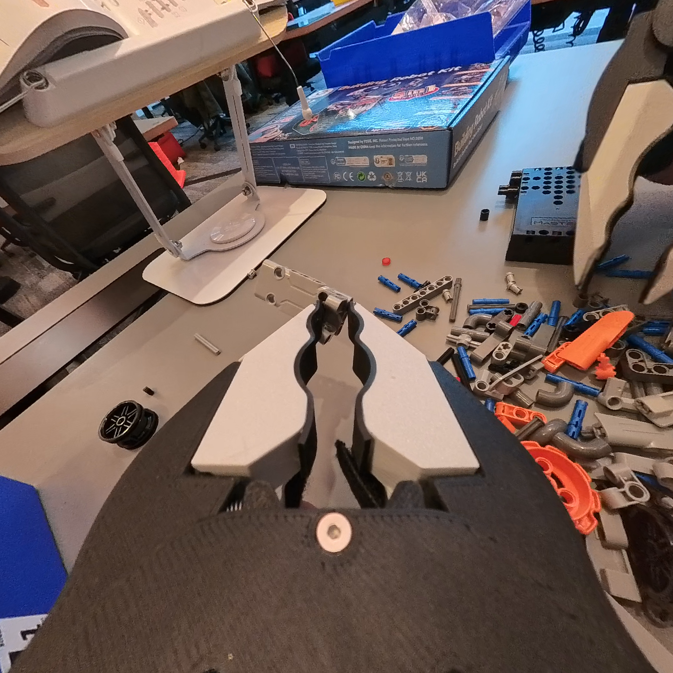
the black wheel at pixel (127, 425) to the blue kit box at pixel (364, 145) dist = 36.0 centimeters
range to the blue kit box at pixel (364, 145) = 32.7 centimeters
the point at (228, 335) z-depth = 25.8 centimeters
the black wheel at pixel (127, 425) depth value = 20.1 centimeters
